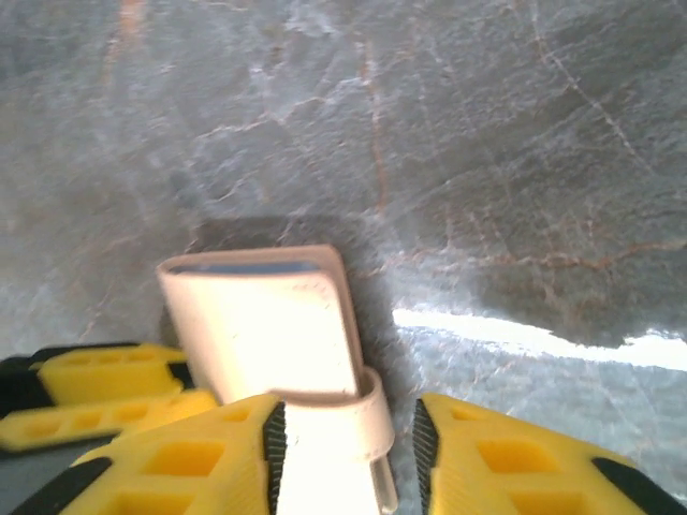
[INFO] the spot at pixel (613, 365) depth (centimetres): 10
[INFO] farther from viewpoint the spot at pixel (619, 497) vs the spot at pixel (290, 20): spot at pixel (290, 20)
[INFO] depth order the spot at pixel (257, 277) vs the spot at pixel (502, 143) - farther: spot at pixel (257, 277)
[INFO] the spot at pixel (512, 21) z-depth (centimetres): 8
